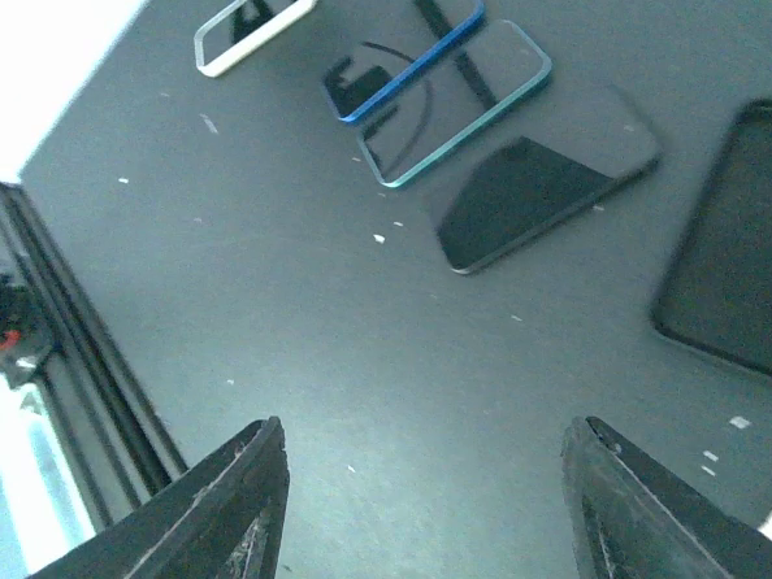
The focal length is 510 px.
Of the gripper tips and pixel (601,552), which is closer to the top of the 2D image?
The gripper tips.

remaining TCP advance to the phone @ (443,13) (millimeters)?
400 mm.

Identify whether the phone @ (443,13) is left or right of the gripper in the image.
Right.

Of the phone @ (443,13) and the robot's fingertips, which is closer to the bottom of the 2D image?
The robot's fingertips.

